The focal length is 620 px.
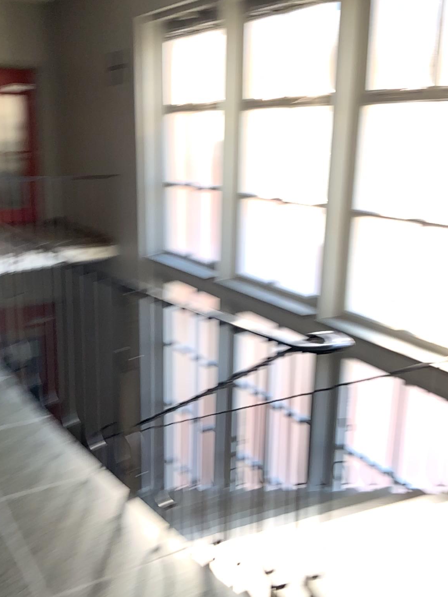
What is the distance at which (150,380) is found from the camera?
93.2 inches

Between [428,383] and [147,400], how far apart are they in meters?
2.70

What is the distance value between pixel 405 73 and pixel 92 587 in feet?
13.0

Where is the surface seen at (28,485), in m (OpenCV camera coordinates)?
(-0.84, 0.80, 2.68)

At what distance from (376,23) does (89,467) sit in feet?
12.4

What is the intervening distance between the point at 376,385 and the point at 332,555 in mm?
2648

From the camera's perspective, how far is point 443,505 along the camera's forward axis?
2954mm

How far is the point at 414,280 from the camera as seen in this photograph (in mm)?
4506

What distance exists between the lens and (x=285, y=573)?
86.3 inches

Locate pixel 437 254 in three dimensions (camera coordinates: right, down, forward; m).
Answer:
(1.49, -0.31, 4.35)

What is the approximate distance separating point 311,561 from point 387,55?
3752mm

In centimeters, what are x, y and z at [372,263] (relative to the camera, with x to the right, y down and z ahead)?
(114, -27, 475)

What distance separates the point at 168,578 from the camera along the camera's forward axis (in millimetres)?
2121

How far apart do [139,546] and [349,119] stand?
3.56m

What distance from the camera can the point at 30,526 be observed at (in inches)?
94.5

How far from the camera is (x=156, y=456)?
7.99 ft

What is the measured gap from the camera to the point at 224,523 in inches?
112

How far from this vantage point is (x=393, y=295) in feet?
15.3
